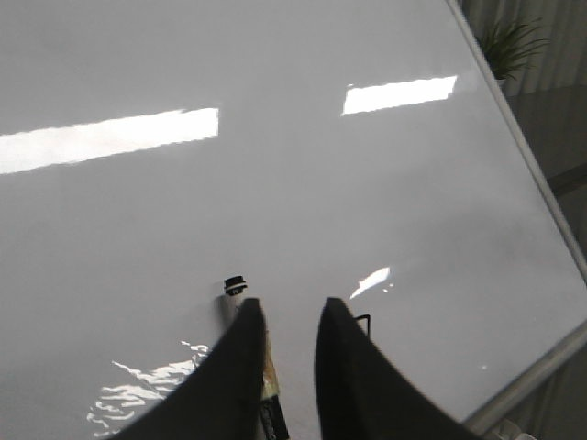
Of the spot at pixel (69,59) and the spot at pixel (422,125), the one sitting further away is the spot at pixel (422,125).
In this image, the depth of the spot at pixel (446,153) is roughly 485 mm.
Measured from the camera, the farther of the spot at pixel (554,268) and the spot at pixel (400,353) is the spot at pixel (554,268).
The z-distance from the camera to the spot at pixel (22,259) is 257 mm.
